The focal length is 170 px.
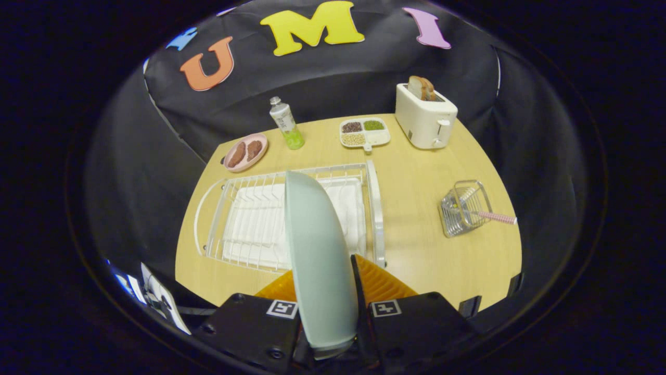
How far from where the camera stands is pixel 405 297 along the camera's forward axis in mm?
72

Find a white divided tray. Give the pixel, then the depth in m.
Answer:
[365,133], 0.500 m

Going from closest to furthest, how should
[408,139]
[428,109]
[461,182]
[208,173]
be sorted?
[461,182], [428,109], [408,139], [208,173]

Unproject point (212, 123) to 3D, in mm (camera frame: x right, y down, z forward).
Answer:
(-647, -403, 607)

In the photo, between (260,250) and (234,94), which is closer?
(260,250)

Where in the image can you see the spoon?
(494, 216)

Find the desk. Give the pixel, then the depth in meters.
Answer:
[416,208], 0.346 meters

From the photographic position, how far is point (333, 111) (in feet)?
2.170

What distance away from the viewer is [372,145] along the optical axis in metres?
0.479

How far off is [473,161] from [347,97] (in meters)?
0.557

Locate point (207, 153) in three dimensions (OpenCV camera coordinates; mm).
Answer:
(-800, -271, 770)

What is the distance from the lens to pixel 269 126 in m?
0.699

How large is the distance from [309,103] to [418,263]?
29.02 inches

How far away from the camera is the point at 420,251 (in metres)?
0.291

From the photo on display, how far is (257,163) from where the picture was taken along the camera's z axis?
1.737 ft

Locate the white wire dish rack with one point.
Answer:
(260, 219)

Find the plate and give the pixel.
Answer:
[318,254]

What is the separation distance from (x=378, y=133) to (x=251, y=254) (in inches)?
21.08

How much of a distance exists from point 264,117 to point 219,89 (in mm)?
299

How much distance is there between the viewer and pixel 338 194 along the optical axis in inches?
15.68

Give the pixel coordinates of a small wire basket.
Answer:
(464, 207)

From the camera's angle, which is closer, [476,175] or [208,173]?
[476,175]

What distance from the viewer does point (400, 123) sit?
1.632 ft
